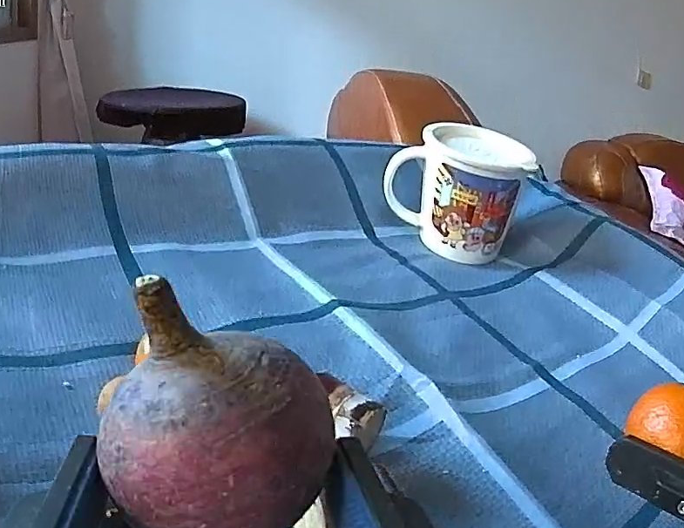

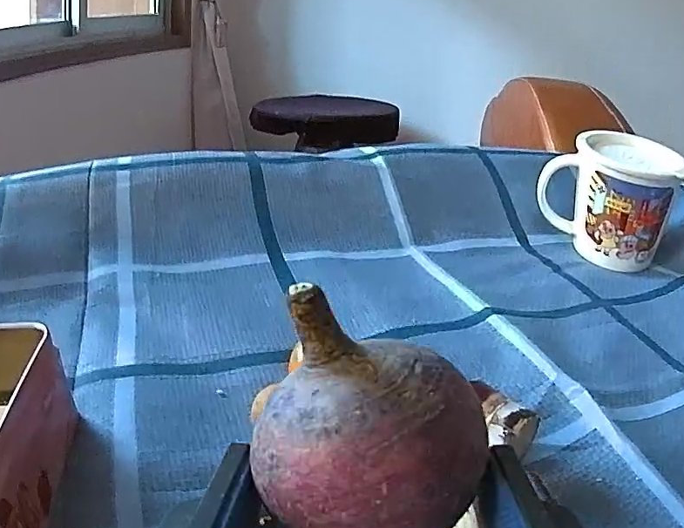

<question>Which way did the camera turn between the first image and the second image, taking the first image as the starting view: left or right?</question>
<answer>left</answer>
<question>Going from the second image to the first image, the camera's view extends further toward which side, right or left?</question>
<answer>right</answer>
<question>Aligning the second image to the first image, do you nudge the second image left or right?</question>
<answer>left</answer>
